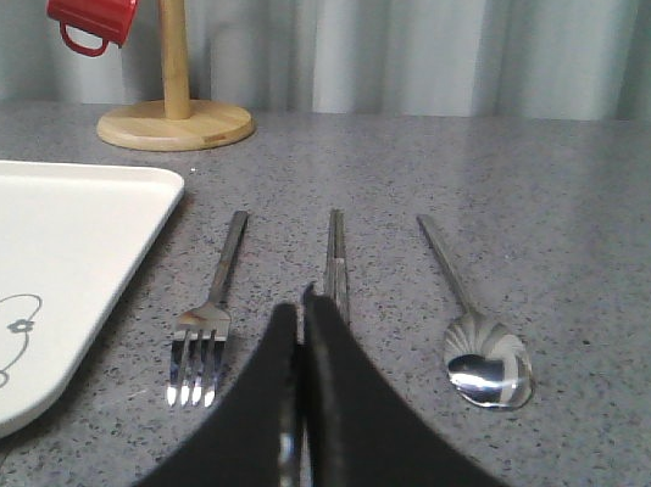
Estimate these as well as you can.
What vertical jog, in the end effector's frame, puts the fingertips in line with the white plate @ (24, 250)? Down 9.1 cm.
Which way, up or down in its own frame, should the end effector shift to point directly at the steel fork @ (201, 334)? Down.
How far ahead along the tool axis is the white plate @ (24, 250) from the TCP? 21.8 cm.
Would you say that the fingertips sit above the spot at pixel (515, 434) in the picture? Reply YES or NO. YES.
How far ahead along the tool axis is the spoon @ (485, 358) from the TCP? 12.2 cm.
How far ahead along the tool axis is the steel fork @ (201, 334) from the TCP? 12.1 cm.
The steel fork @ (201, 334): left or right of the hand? Left.
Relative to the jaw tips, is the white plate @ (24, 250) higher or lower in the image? Higher.
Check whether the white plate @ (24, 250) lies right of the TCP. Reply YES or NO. NO.
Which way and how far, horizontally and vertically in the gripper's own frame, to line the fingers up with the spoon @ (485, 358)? Right 8.0 cm and down 9.4 cm.
